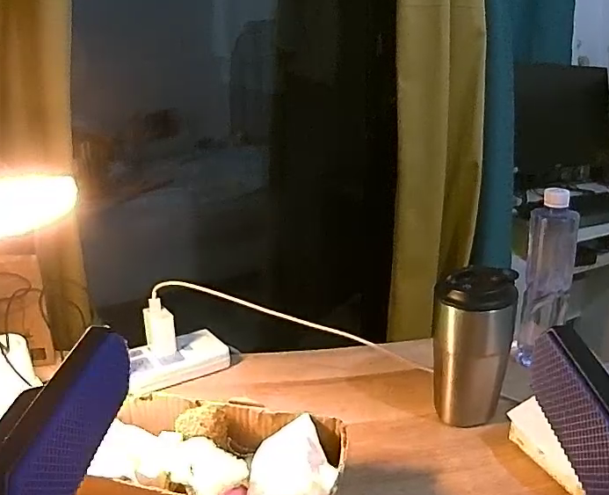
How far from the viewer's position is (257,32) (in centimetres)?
112.2

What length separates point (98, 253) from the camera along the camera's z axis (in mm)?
964

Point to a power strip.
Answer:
(180, 360)

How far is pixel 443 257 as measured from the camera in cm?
118.4

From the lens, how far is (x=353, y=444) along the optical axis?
1.796 ft

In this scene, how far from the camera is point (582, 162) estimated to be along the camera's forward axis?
62.43 inches

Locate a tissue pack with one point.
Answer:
(540, 443)

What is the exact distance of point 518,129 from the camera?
145.1 centimetres

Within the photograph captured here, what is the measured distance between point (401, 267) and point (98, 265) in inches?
24.22

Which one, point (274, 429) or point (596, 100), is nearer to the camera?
point (274, 429)

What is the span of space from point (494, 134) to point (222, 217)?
0.615 meters

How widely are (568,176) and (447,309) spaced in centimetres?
131.3

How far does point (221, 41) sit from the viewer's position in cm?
108.1

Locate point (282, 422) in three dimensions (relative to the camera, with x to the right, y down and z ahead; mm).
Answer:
(-22, 167, 497)

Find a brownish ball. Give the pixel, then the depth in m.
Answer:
(206, 421), 0.484 m

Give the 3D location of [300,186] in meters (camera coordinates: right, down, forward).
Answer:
(-0.010, -0.134, 1.190)

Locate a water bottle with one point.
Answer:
(549, 272)

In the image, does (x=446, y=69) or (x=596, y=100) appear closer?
(x=446, y=69)

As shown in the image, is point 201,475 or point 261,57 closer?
point 201,475

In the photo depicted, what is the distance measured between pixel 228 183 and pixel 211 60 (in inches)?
10.35

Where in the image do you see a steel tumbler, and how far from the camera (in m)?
[470,360], 0.523 m

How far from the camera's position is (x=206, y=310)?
1.072 m
